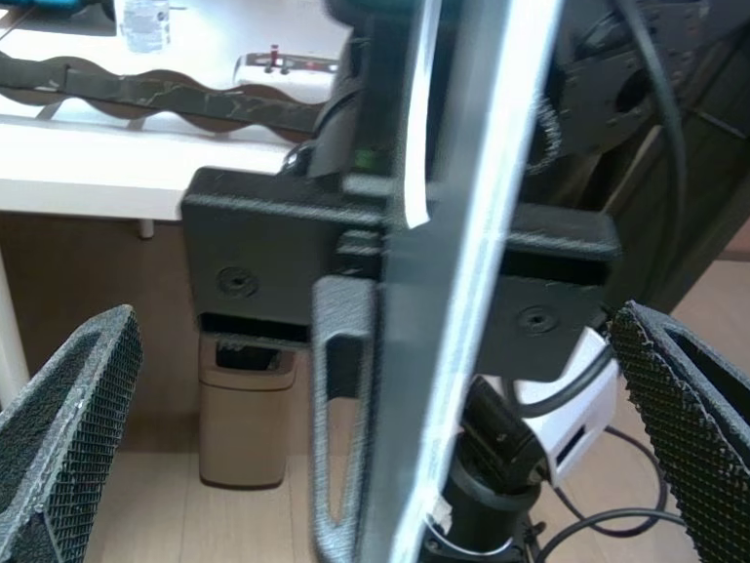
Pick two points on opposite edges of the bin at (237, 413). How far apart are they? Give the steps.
Actual span: about 14.9 cm
Endpoints: (200, 408), (290, 421)
Apparent span = sqrt((290 - 200)^2 + (421 - 408)^2) = 91 px
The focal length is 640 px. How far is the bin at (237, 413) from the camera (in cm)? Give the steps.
Distance from the camera = focal length * actual span / apparent span = 640 * 14.9 / 91 = 104.8 cm
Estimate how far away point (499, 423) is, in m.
0.447
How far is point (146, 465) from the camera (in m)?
1.187
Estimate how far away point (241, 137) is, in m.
0.656
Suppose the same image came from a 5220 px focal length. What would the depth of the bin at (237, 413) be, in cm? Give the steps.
Distance from the camera = focal length * actual span / apparent span = 5220 * 14.9 / 91 = 854.7 cm
